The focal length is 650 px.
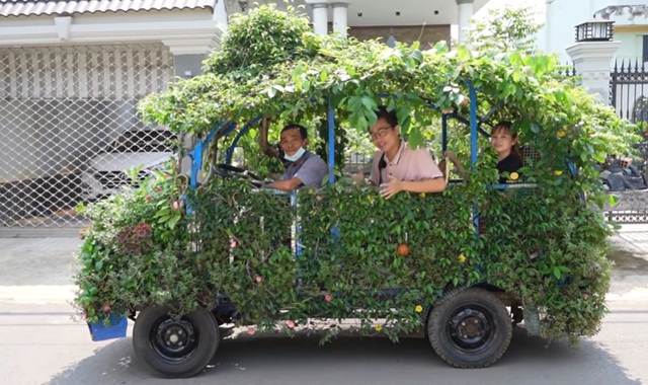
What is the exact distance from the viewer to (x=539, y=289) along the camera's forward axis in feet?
14.8

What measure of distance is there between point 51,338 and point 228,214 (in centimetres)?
234

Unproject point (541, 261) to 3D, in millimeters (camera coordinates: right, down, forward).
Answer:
(1497, 478, 4512)

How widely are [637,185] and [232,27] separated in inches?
284

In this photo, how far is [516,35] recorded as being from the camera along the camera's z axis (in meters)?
9.28

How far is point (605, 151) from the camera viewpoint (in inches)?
172

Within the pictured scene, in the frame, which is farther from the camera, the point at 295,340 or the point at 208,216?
the point at 295,340

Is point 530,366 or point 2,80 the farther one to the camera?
point 2,80

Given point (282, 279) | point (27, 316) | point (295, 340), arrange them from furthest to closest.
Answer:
point (27, 316)
point (295, 340)
point (282, 279)

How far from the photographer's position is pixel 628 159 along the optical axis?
7188 millimetres

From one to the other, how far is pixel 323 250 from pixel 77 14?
6805 millimetres

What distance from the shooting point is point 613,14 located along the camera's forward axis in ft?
74.8

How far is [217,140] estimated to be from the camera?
469 cm

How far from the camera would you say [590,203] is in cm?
456

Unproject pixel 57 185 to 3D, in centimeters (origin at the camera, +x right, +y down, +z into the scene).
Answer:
(-474, -12, 1163)

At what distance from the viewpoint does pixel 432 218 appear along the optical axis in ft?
14.6

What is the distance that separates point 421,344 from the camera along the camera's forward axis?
5184mm

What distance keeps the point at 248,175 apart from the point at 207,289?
1053 mm

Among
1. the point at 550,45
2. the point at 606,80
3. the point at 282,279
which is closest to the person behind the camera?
the point at 282,279

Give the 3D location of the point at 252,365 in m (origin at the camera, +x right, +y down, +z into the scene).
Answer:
(-0.52, 1.27, 4.81)

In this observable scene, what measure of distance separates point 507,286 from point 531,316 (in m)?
0.30

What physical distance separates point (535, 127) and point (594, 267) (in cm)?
104
